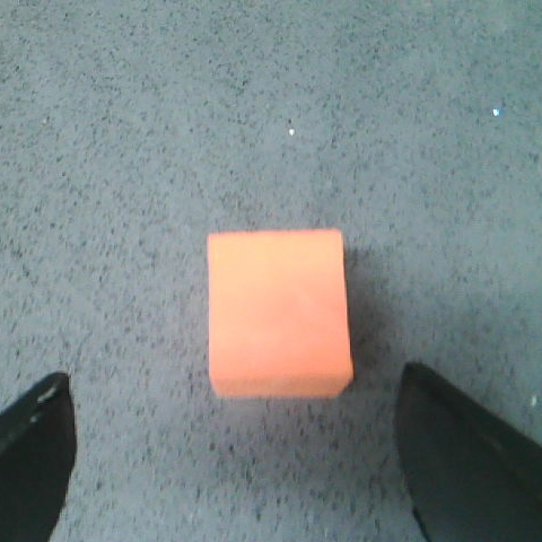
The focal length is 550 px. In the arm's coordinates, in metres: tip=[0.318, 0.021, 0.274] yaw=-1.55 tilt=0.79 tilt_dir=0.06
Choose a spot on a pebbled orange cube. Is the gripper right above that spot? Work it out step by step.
Pebbled orange cube: at (278, 296)
Going straight down, the gripper lands at: (260, 467)
Error right in the image ≈ 0.010 m
Error up in the image ≈ 0.063 m
Image right, in the arm's axes = (cos(yaw), sin(yaw)) = (cos(-1.55), sin(-1.55)) = (0.021, -1.000)
Image up, in the arm's axes = (-sin(yaw), cos(yaw)) = (1.000, 0.021)
Move = error right · image right + error up · image up = 0.010 · (0.021, -1.000) + 0.063 · (1.000, 0.021) = (0.063, -0.009) m
New position = tip + move = (0.318, 0.021) + (0.063, -0.009) = (0.381, 0.012) m
Length of the move = √(0.063² + (-0.009)²) = 0.064 m
Lined up (within 0.02 m)? 0.064 ≥ 0.02, so no
